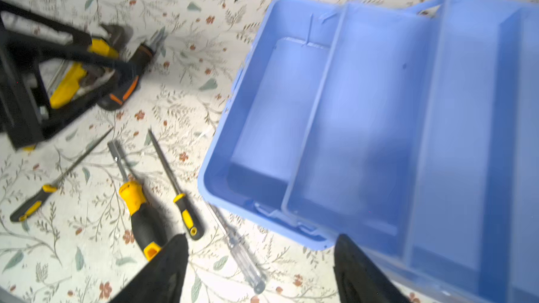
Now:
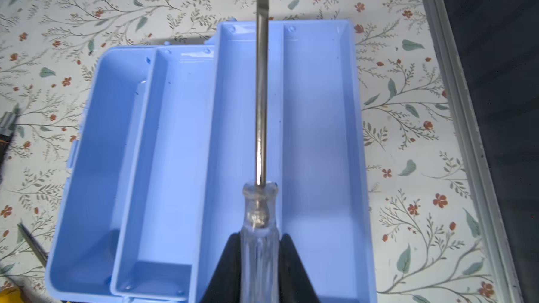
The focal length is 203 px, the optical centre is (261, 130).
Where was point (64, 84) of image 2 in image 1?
[207, 21]
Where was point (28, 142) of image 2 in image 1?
[167, 62]
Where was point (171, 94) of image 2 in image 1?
[344, 51]
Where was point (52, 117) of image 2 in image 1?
[192, 47]
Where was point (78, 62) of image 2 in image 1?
[224, 5]
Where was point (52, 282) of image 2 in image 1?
[205, 185]
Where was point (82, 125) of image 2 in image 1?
[248, 56]
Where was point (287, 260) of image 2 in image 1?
on the gripper
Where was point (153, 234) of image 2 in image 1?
[311, 173]
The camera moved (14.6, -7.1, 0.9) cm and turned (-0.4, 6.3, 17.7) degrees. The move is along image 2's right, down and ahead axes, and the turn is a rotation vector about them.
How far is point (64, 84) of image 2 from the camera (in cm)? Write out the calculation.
In image 1: (207, 21)
Lens distortion: small, but non-square pixels can throw off triangulation
Depth by eye ≈ 34.5 cm
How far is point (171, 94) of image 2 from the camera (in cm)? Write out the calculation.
In image 1: (344, 51)
Lens distortion: small
Corrected for the turn = (344, 51) rotated by (0.4, -6.3, -17.7) degrees = (293, 34)
Shift in x = 293 - 171 = 122 px
Pixels from centre = 293 - 261 = 32 px
Depth = (focal length × move right - pixels from centre × move ahead) / shift = (203 × 14.6 - 32 × 0.9) / 122 = (2963.8 - 28.8) / 122 = 2935 / 122 = 24.1 cm
